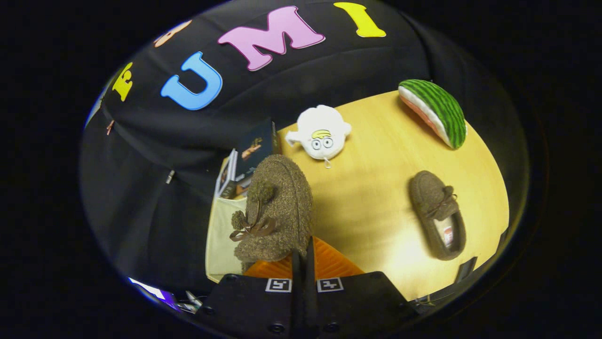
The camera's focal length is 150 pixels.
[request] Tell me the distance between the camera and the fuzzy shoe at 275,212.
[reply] Approximately 13 cm
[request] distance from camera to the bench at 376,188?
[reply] Approximately 35 cm
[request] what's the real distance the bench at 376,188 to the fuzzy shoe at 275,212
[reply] Approximately 30 cm
